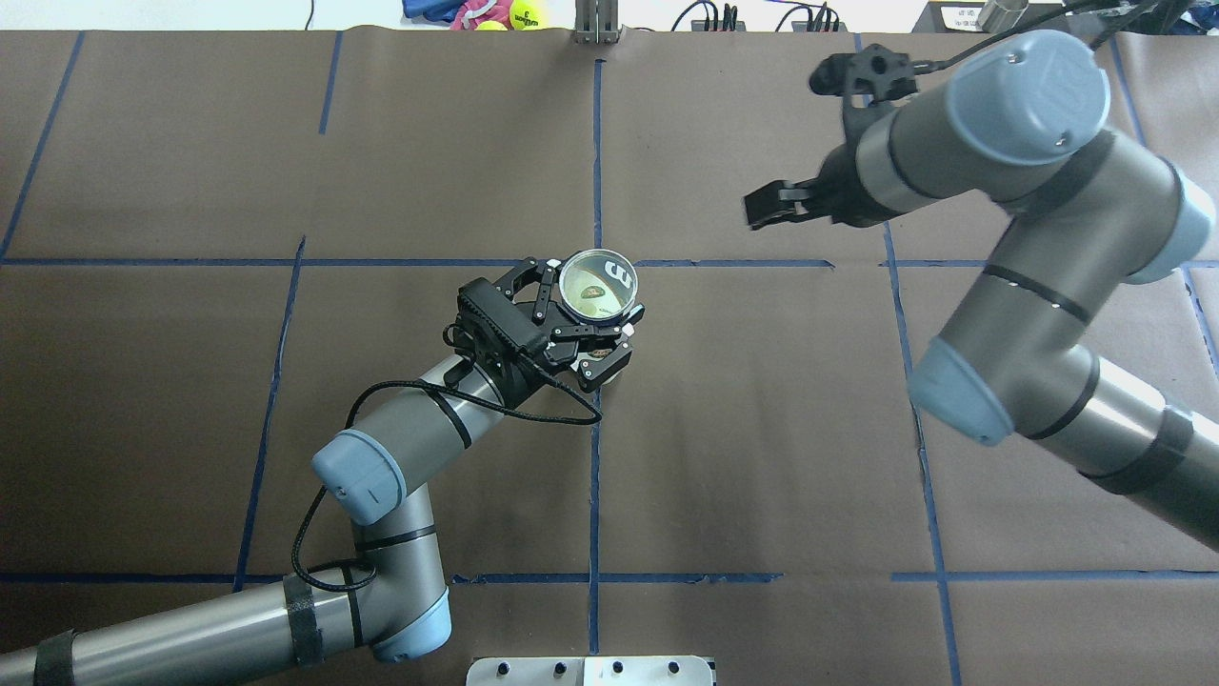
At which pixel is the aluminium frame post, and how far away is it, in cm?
(596, 23), 99.4 cm
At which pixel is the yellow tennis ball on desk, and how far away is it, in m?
(525, 14), 1.119 m
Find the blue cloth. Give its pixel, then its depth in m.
(447, 10), 1.175 m
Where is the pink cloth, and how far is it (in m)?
(501, 12), 1.148 m
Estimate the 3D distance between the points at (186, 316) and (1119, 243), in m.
0.976
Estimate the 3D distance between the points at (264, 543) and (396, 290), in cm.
34.2
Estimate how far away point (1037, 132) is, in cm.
37.7
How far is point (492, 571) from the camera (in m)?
0.759
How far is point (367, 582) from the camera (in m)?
0.597
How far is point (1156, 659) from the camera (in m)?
0.733
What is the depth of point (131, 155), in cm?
94.5
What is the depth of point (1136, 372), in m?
0.851
